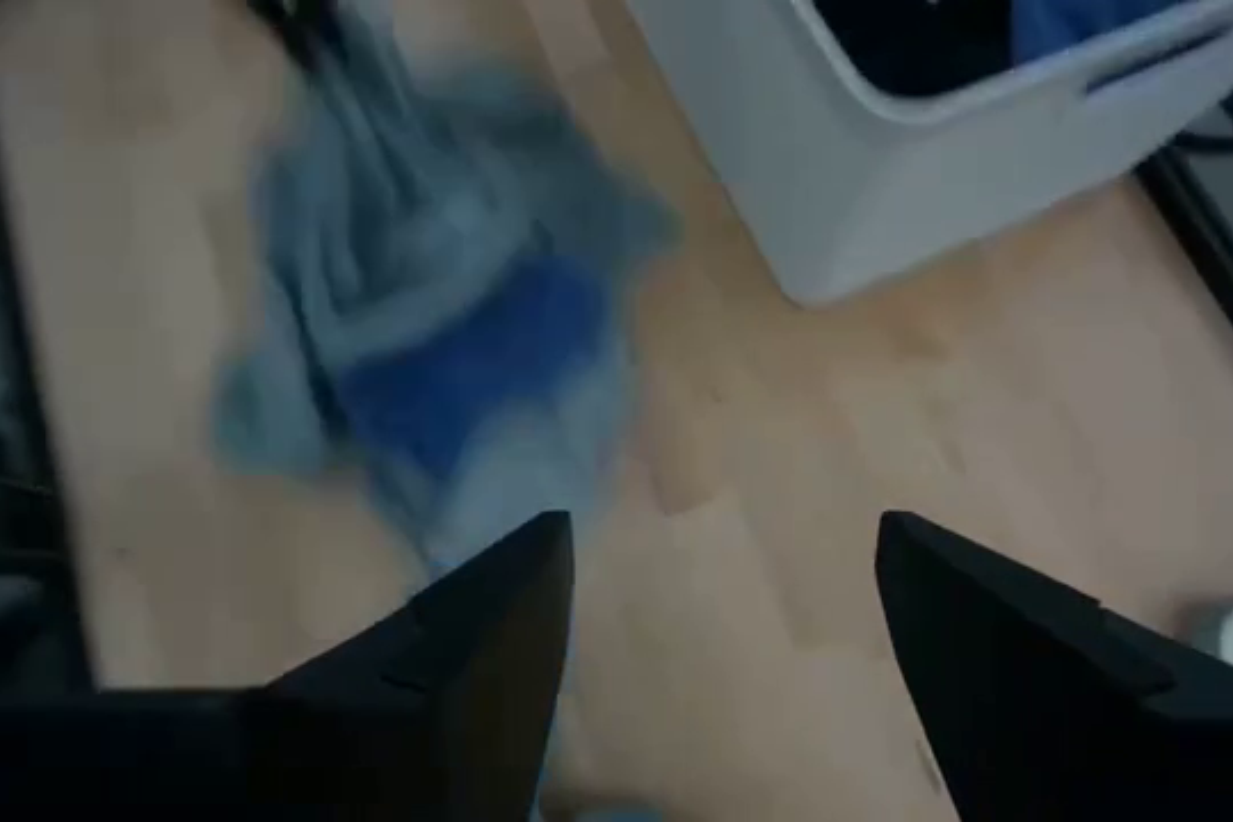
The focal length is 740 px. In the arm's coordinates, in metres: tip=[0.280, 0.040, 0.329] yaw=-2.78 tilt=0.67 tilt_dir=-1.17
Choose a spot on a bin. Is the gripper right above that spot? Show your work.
Bin: at (873, 179)
Spot straight below the gripper: (687, 621)
Error right in the picture ≈ 0.078 m
Error up in the picture ≈ 0.175 m
Picture right, in the arm's axes = (cos(yaw), sin(yaw)) = (cos(-2.78), sin(-2.78)) = (-0.935, -0.354)
Picture up, in the arm's axes = (-sin(yaw), cos(yaw)) = (0.354, -0.935)
Move = error right · picture right + error up · picture up = 0.078 · (-0.935, -0.354) + 0.175 · (0.354, -0.935) = (-0.011, -0.191) m
Goal = tip + move = (0.280, 0.040) + (-0.011, -0.191) = (0.269, -0.151) m
Distance to move = √((-0.011)² + (-0.191)²) = 0.191 m
Lined up (within 0.02 m)? 0.191 ≥ 0.02, so no
